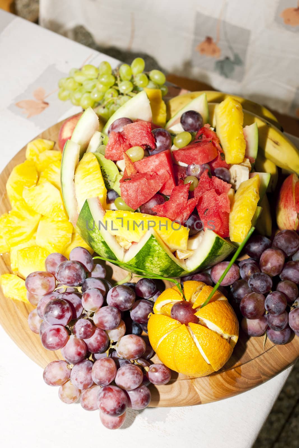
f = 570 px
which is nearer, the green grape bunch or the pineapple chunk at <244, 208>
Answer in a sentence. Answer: I'd say the pineapple chunk.
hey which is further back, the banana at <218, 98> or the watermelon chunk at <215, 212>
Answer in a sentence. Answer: I think the banana.
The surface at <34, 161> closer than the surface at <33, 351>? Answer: no
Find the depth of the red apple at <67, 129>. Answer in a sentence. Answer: The depth is 663 millimeters.
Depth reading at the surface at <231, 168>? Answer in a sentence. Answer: I'd estimate 596 millimeters.
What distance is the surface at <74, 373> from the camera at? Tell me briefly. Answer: About 525 millimeters.
